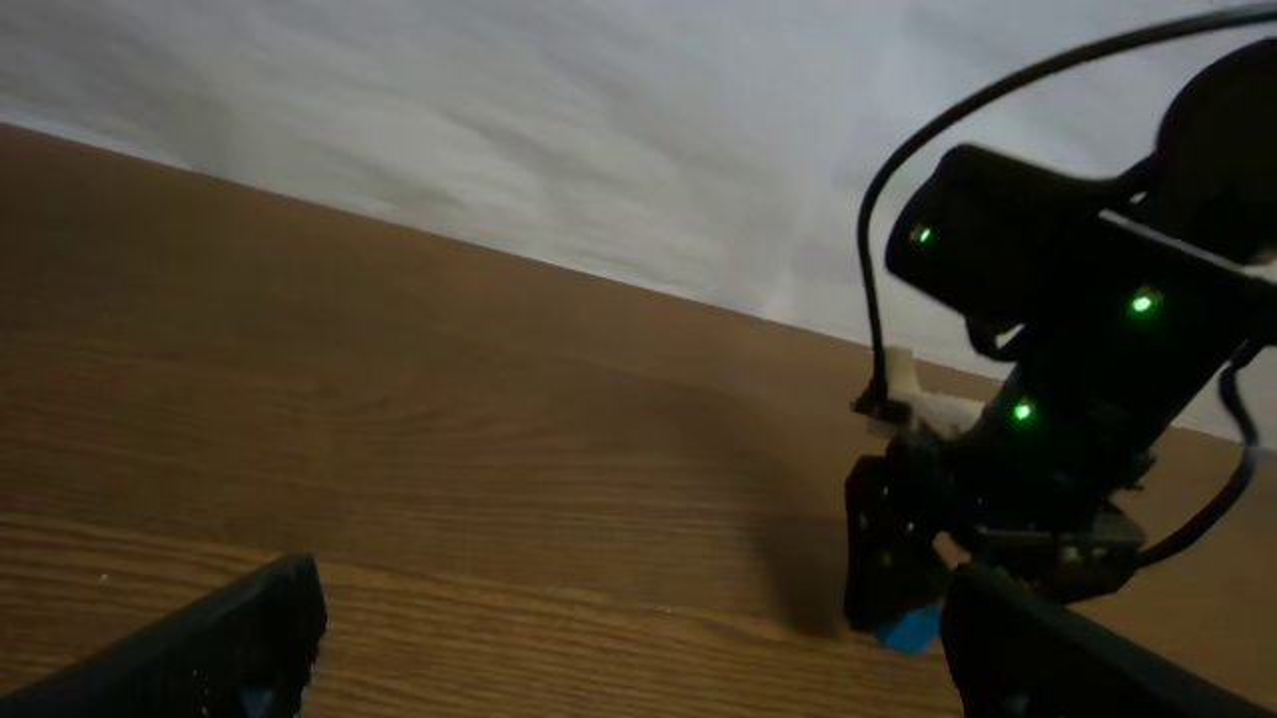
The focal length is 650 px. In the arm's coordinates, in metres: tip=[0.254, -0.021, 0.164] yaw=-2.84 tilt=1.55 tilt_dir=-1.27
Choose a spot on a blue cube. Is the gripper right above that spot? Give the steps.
Blue cube: at (912, 629)
Going straight down, the gripper lands: below the picture
Offset right in the picture ≈ 0.192 m
Offset up in the picture ≈ 0.171 m
Picture right, in the arm's axes = (cos(yaw), sin(yaw)) = (cos(-2.84), sin(-2.84)) = (-0.955, -0.297)
Picture up, in the arm's axes = (-sin(yaw), cos(yaw)) = (0.297, -0.955)
Move = offset right · picture right + offset up · picture up = 0.192 · (-0.955, -0.297) + 0.171 · (0.297, -0.955) = (-0.133, -0.220) m
Goal = tip + move = (0.254, -0.021) + (-0.133, -0.220) = (0.121, -0.241) m
Distance to move = √((-0.133)² + (-0.220)²) = 0.257 m
Lined up (within 0.02 m)? 0.257 ≥ 0.02, so no
